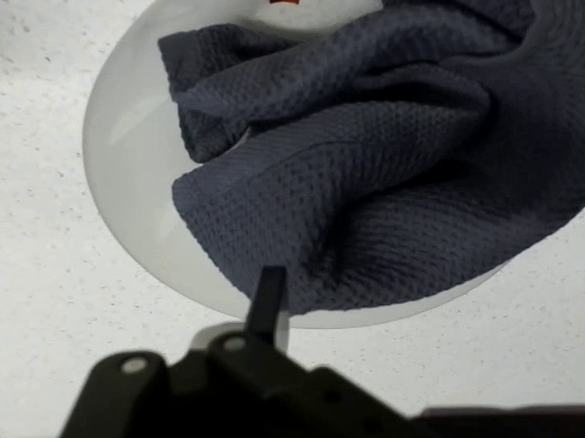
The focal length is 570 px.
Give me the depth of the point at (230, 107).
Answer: Approximately 0.231 metres.
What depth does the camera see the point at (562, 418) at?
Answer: 0.092 metres.
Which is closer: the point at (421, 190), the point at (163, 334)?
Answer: It's the point at (421, 190).
